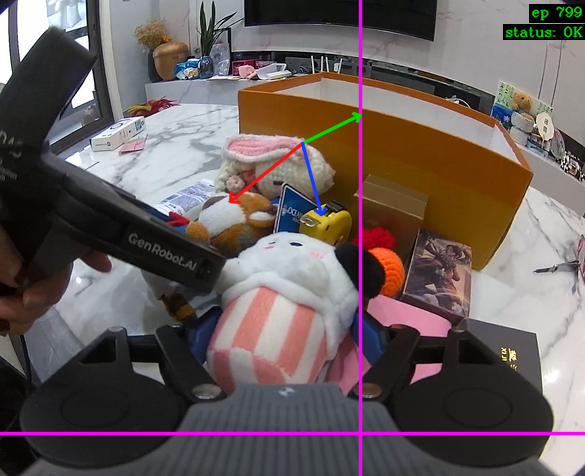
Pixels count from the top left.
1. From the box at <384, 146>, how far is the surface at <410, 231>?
Looks like 7.6 cm.
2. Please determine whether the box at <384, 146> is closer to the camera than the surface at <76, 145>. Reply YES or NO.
YES
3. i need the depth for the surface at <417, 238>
Roughly 22.5 cm.
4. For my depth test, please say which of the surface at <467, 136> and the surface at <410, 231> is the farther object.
The surface at <467, 136> is further.
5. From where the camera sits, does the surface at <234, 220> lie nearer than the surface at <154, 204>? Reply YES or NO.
YES
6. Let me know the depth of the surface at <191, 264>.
11.8 cm or so.
